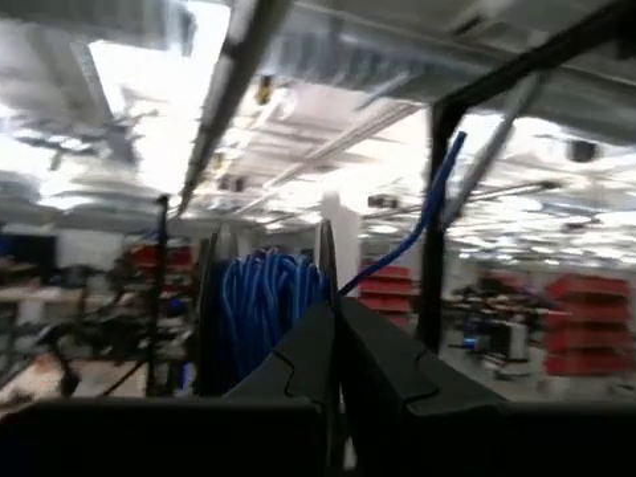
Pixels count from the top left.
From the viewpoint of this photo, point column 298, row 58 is 261 cm away.
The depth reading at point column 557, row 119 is 327 cm.
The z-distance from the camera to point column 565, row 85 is 316 cm.
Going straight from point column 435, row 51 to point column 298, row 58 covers 90 cm.
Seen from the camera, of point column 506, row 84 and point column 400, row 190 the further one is point column 400, row 190.
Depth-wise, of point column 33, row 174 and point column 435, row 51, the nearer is point column 435, row 51.
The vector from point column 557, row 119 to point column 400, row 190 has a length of 185 cm.
